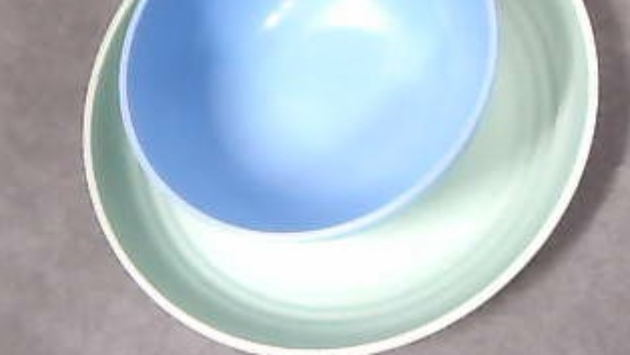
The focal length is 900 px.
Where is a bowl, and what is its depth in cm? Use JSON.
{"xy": [311, 45], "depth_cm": 37.9}
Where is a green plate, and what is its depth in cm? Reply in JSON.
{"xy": [297, 297], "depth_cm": 34.6}
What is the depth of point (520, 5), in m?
0.354
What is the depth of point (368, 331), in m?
0.324
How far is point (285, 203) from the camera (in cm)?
33.9
